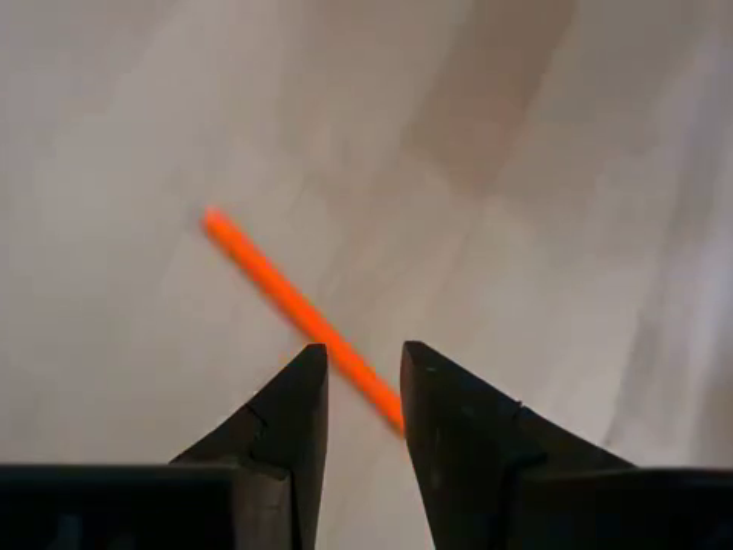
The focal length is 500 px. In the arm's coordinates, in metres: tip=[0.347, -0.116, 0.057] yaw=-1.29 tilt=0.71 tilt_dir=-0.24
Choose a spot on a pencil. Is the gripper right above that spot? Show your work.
Pencil: pixel (289, 306)
Going straight down, the gripper lands at: (264, 381)
Gap right in the image ≈ 0.008 m
Gap up in the image ≈ 0.026 m
Image right, in the arm's axes = (cos(yaw), sin(yaw)) = (cos(-1.29), sin(-1.29)) = (0.277, -0.961)
Image up, in the arm's axes = (-sin(yaw), cos(yaw)) = (0.961, 0.277)
Move = gap right × image right + gap up × image up = 0.008 × (0.277, -0.961) + 0.026 × (0.961, 0.277) = (0.027, 0.000) m
Target = tip + move = (0.347, -0.116) + (0.027, 0.000) = (0.374, -0.116) m
Distance to move = √(0.027² + 0.000²) = 0.027 m
Lined up (within 0.02 m)? 0.027 ≥ 0.02, so no
